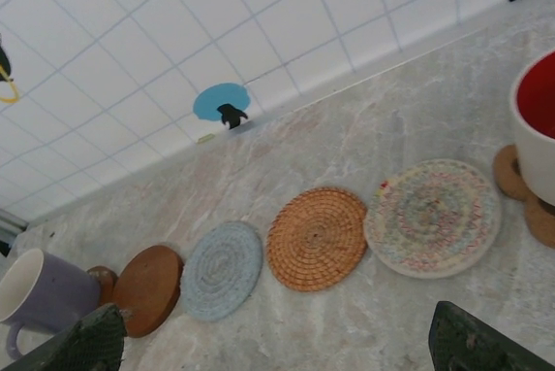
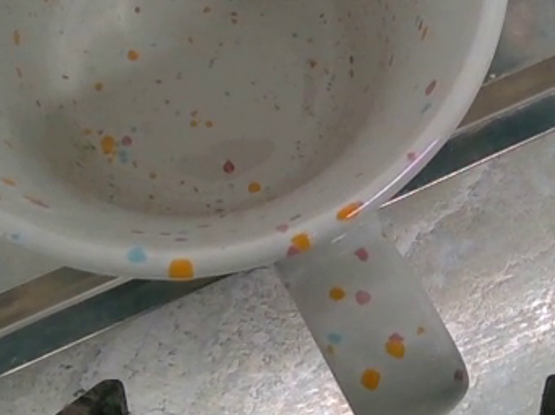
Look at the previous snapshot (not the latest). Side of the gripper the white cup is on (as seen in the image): right
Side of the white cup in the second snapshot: left.
